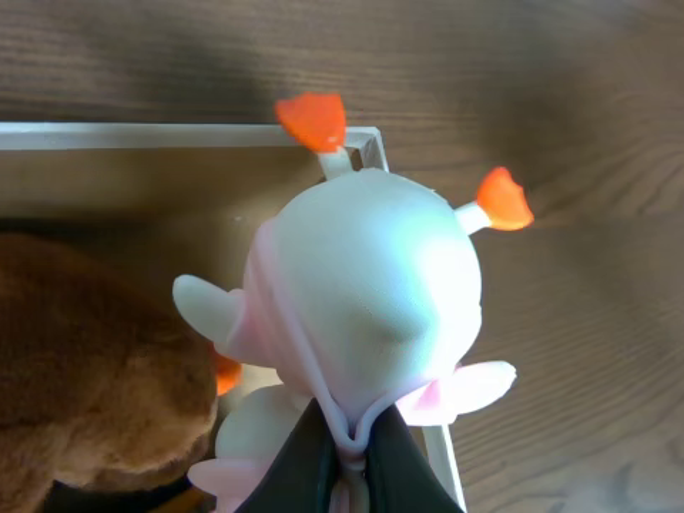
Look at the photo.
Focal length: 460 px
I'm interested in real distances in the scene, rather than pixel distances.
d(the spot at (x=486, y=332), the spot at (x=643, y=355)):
16.3 cm
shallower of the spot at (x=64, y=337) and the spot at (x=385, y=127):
the spot at (x=64, y=337)
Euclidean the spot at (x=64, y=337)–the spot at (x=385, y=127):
22.4 cm
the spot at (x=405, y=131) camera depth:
30.5 cm
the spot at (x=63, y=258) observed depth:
15.0 cm
